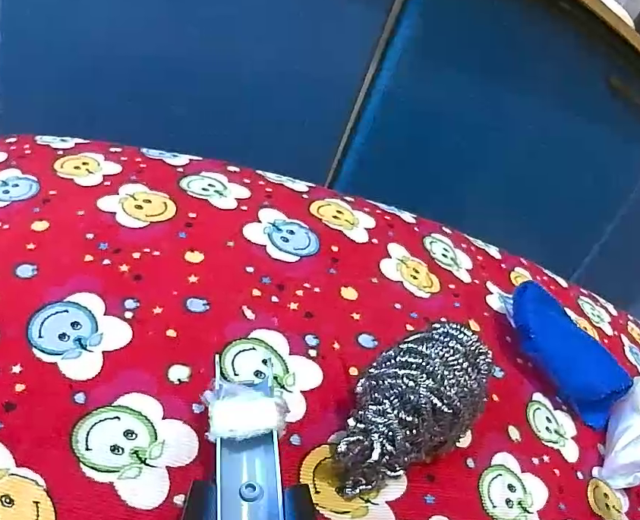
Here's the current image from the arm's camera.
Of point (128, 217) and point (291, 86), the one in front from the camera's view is point (128, 217).
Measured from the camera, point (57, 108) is 404mm away.
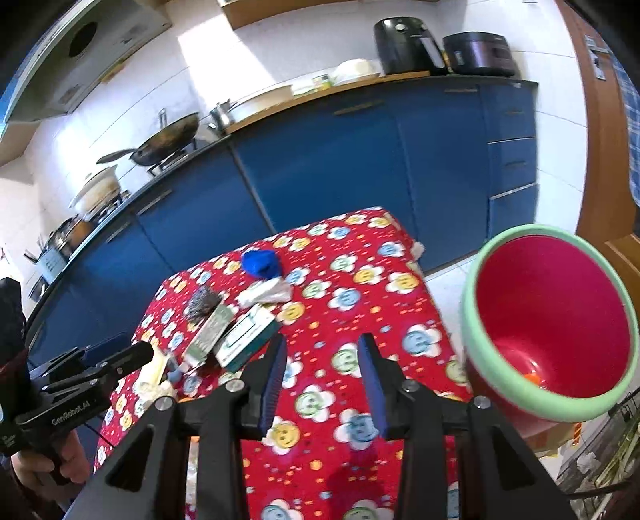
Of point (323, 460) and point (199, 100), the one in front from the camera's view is point (323, 460).
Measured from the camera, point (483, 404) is 63mm away.
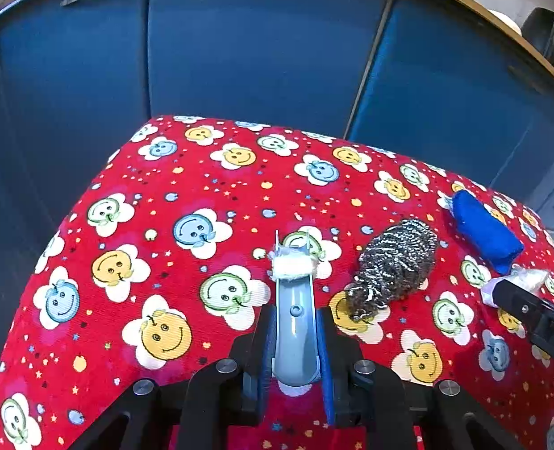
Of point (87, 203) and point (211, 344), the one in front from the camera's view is point (211, 344).
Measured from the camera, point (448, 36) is 332mm away.
